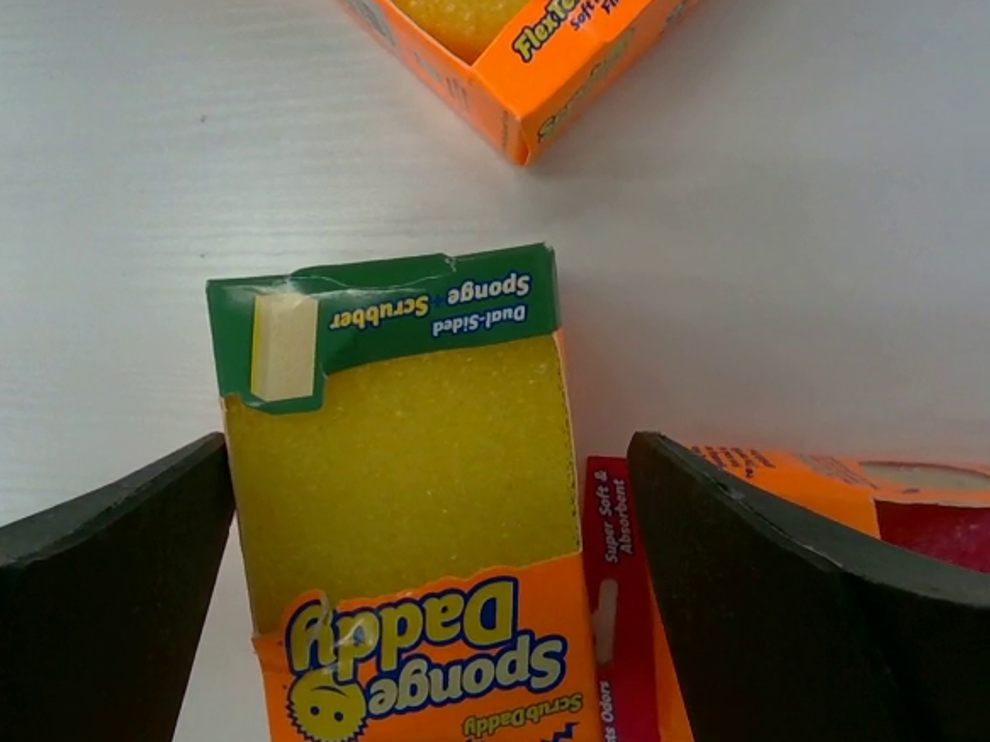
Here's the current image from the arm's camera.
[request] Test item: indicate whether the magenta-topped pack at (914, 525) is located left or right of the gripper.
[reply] right
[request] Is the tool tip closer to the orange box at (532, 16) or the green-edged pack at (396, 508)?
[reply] green-edged pack
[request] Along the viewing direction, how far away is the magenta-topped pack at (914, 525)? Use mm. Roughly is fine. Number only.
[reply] 150
